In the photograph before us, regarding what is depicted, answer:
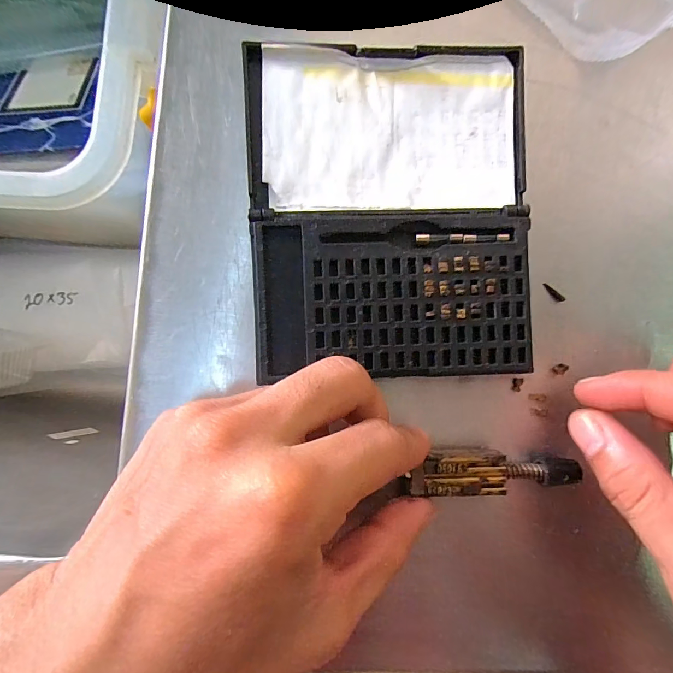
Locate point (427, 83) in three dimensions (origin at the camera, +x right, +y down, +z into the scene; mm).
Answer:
(38, -106, 158)

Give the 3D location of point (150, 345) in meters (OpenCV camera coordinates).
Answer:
(-0.076, 0.004, 0.153)

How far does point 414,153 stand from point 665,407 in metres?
0.131

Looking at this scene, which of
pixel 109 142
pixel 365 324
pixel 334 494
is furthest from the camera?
pixel 109 142

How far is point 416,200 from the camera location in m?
0.159

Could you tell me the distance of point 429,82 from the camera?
15.8 cm

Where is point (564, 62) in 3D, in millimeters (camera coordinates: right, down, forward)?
(100, -121, 166)

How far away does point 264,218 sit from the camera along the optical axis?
0.148 m

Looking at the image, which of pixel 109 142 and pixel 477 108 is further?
pixel 109 142

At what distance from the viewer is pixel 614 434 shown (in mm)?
137

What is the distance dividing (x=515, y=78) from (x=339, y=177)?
0.283 feet

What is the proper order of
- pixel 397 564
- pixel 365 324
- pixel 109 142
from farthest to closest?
pixel 109 142, pixel 365 324, pixel 397 564

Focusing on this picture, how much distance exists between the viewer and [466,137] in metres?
0.161

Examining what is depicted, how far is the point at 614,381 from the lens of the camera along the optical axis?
0.455 ft

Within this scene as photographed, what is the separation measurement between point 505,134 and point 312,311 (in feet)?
0.370

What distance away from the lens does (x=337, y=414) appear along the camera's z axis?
4.57 inches

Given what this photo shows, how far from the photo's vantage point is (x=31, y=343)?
39.0 cm

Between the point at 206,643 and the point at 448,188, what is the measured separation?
17.2 cm

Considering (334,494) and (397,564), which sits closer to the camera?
(334,494)

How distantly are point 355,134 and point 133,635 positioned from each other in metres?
0.176

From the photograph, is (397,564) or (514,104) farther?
(514,104)

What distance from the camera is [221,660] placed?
0.089 metres

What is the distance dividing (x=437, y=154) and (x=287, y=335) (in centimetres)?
10.0
